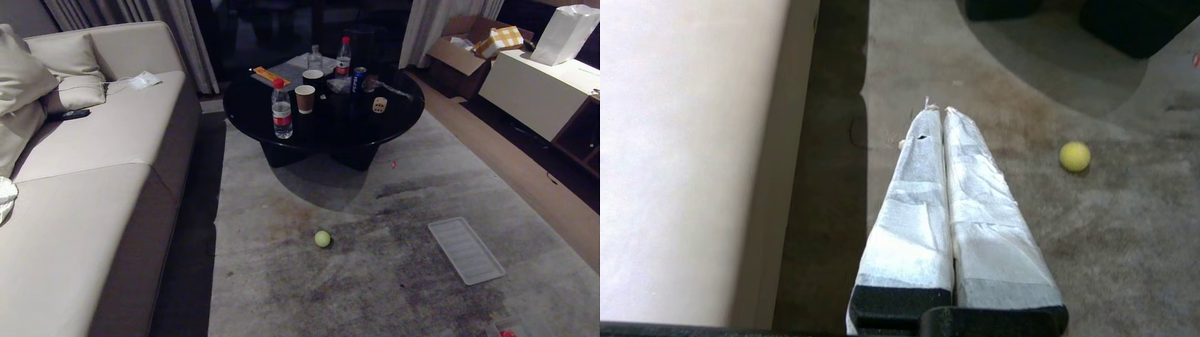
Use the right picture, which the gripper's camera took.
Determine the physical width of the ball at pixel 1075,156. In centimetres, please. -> 6.7 cm
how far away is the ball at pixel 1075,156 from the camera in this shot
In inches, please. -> 34.2 in
